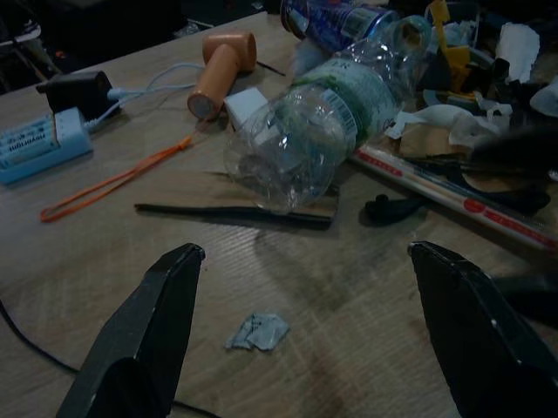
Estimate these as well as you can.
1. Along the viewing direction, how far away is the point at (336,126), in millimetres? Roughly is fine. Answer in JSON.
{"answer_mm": 242}
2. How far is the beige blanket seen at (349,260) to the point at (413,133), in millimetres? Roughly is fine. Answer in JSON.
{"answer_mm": null}
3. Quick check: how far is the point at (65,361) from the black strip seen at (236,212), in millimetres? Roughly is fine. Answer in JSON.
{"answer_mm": 149}
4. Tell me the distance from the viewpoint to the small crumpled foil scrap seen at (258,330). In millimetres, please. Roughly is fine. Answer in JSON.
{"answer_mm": 218}
